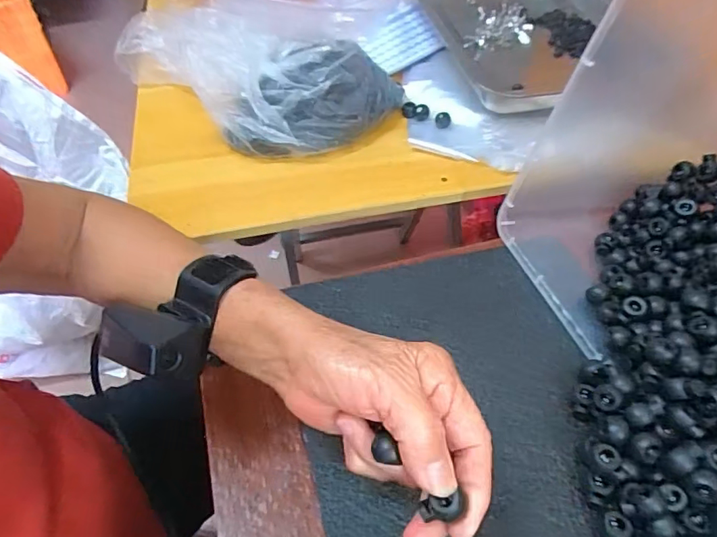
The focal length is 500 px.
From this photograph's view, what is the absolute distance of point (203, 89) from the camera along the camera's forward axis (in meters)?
0.474

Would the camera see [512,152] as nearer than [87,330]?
Yes

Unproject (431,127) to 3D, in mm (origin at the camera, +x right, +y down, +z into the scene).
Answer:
(80, -155, 552)

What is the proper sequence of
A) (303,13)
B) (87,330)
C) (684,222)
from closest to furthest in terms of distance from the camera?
1. (684,222)
2. (303,13)
3. (87,330)

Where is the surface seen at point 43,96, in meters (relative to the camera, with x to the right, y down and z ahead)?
(-0.443, -0.242, 0.701)

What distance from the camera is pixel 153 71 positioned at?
594 millimetres

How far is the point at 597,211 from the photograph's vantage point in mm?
456

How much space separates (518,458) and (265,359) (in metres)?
0.170

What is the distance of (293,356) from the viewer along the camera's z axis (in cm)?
25.5

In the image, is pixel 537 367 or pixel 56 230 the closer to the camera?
pixel 56 230

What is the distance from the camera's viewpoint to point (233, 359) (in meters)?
0.289

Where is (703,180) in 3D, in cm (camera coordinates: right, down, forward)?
(27.6, -7.0, 40.3)

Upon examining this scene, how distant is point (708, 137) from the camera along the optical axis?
47.7 centimetres

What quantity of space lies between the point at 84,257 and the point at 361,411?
0.669 feet

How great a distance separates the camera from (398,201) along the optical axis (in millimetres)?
481

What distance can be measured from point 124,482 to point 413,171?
0.378 meters

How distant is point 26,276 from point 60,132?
516 mm

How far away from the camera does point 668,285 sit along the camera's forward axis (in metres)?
0.370

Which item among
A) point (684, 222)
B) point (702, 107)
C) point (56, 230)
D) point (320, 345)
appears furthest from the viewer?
point (702, 107)

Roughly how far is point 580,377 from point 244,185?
35.0 centimetres

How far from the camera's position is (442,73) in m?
0.600

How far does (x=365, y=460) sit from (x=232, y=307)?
0.362 feet

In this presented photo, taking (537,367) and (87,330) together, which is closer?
(537,367)
